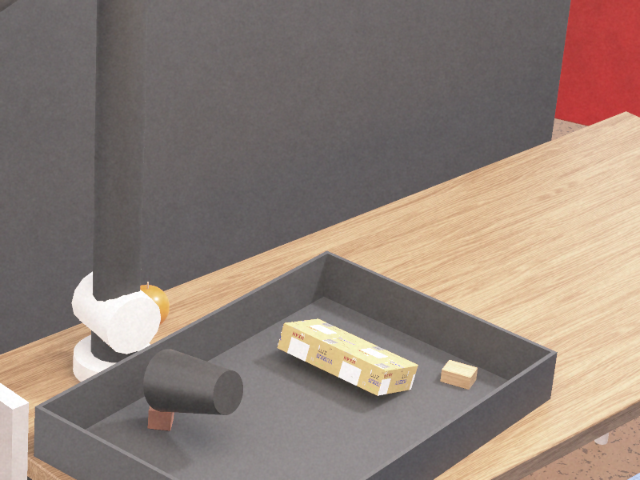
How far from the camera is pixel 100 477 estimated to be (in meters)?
2.823

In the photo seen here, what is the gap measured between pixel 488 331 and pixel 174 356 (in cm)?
47.8

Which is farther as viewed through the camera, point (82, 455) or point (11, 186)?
point (11, 186)

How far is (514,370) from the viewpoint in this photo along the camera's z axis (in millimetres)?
3132

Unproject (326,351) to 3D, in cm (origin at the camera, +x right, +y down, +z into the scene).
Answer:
(0.9, 15.2, 307.8)

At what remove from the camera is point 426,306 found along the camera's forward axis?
3194 mm

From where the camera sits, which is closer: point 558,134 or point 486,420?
point 486,420

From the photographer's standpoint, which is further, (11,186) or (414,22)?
(414,22)

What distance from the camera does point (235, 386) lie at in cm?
288.3

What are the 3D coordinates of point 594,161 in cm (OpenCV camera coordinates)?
(46.2, -13.2, 380.3)

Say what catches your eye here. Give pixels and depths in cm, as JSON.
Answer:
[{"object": "box", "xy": [347, 357], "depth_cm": 305.9}]

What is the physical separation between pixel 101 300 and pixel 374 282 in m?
0.438

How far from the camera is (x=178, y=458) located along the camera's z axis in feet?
9.548

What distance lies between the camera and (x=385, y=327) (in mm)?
3248

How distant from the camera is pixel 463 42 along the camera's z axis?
151.69 inches

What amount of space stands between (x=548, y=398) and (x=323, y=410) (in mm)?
317

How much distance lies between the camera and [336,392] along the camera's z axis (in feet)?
10.111

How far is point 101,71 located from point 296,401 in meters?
0.534
